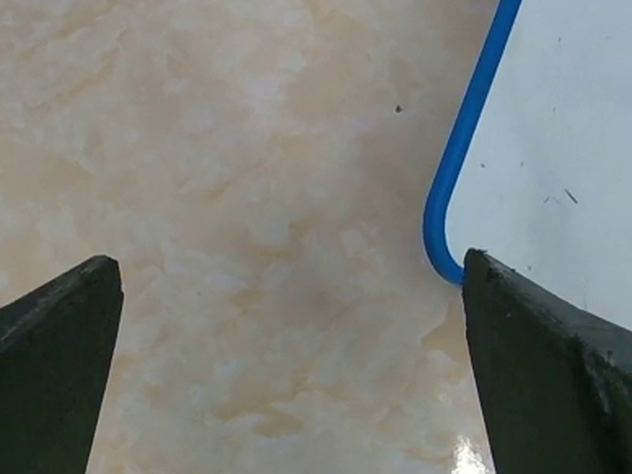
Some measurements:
The spot at pixel (245, 210) lies at roughly 0.398 meters from the camera.
The picture puts the spot at pixel (624, 209) at a depth of 0.270 meters.
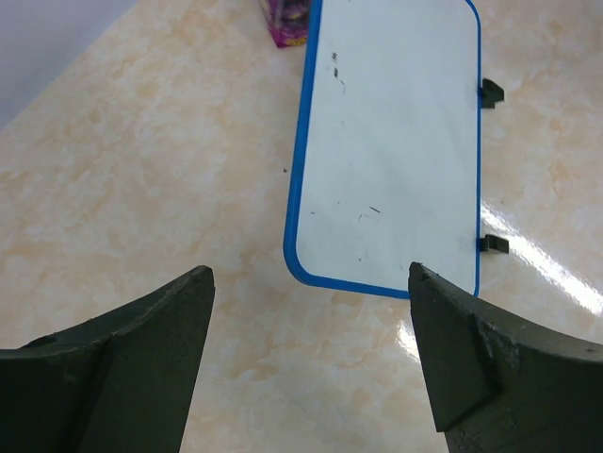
The spot at pixel (144, 360) lies at roughly 0.089 meters from the camera.
The picture puts the spot at pixel (360, 242) at a depth of 0.225 meters.
